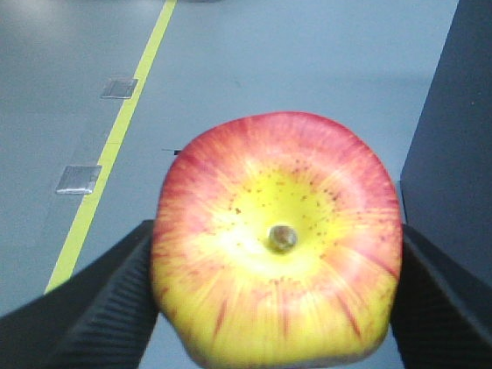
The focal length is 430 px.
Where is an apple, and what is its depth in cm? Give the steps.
Pixel: (276, 259)
Opposite edges: (153, 240), (401, 240)
Apparent span = 401 − 153 = 248 px
True span ≈ 6.3 cm
Depth = focal length × true span / apparent span = 430 × 6.3 / 248 = 10.9 cm
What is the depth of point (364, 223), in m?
0.112
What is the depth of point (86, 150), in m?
1.508
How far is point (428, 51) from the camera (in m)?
1.818
